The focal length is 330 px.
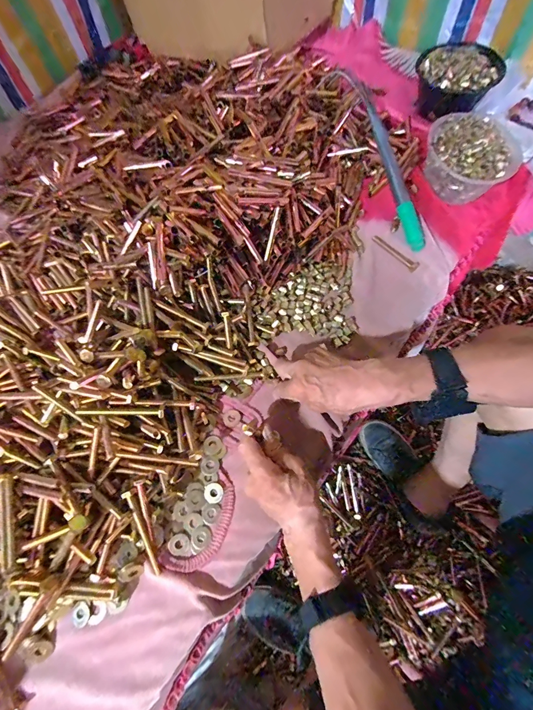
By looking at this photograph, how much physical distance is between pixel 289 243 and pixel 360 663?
0.521 m

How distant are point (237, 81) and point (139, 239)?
0.414m

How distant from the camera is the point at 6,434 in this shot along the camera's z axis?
0.446 metres

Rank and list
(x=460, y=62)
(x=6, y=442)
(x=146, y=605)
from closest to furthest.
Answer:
(x=146, y=605), (x=6, y=442), (x=460, y=62)

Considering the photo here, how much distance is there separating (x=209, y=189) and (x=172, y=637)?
23.06 inches

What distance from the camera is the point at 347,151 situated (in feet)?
2.099

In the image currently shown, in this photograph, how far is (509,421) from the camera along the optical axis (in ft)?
1.395

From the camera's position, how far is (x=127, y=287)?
49.2cm

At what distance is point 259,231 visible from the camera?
531 mm

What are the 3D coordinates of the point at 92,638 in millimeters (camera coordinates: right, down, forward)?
(-196, 321, 373)

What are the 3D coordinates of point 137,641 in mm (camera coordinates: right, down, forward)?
(-145, 321, 370)

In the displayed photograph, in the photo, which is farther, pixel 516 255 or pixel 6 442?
pixel 516 255

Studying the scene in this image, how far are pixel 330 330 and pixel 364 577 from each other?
22.09 inches

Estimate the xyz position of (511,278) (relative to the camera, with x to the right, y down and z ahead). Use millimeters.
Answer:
(724, -227, 976)

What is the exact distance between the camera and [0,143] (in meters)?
0.718

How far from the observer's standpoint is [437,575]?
705 mm

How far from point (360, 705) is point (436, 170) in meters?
0.733

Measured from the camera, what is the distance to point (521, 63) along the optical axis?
690 millimetres

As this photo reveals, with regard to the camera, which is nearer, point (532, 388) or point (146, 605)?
point (532, 388)

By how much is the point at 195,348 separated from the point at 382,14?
898mm

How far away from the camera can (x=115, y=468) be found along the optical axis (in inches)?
16.44

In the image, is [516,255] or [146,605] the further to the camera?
[516,255]

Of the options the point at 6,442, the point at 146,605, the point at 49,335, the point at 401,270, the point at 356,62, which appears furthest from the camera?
the point at 356,62
